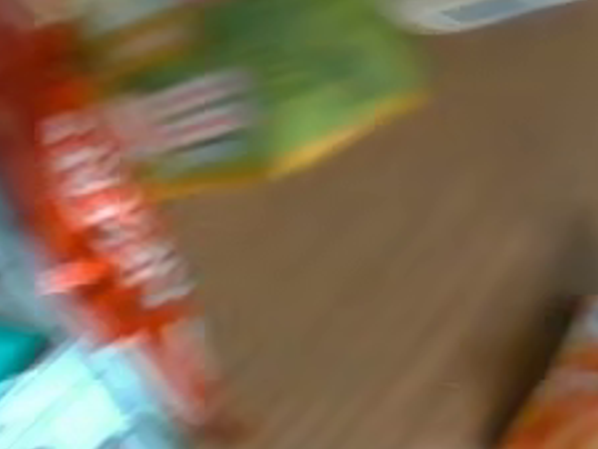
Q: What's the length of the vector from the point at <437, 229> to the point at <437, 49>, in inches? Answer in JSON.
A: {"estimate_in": 2.0}
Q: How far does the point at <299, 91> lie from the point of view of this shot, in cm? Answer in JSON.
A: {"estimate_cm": 14.7}
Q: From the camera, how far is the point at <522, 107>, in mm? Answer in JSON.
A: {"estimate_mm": 278}
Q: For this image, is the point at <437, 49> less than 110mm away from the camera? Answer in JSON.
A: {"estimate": false}
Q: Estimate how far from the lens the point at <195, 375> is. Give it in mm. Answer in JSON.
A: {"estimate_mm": 198}
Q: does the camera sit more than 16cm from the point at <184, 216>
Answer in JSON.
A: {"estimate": true}
